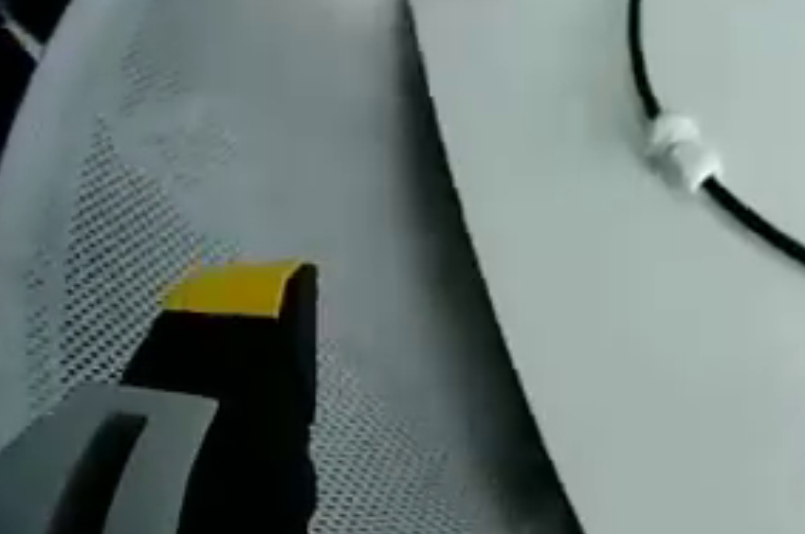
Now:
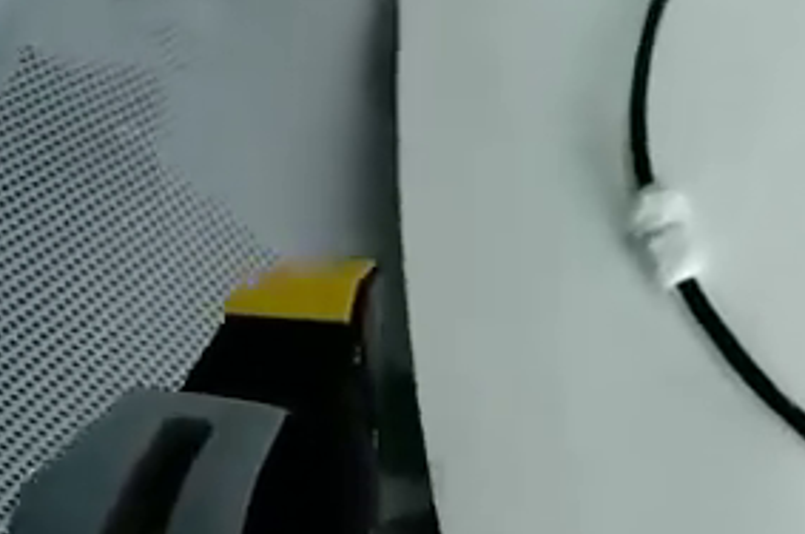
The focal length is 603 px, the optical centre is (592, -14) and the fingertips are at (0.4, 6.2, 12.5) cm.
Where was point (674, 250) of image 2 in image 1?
[690, 159]
